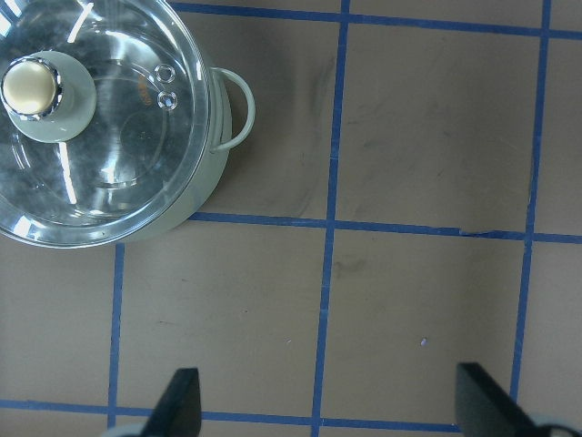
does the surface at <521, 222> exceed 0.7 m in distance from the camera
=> No.
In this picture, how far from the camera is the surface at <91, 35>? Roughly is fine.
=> 0.37 m.
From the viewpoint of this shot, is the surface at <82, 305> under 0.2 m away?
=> No.
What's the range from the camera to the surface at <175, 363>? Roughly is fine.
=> 0.50 m.
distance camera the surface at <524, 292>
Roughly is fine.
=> 0.50 m.
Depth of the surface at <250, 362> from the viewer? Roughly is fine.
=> 0.50 m.
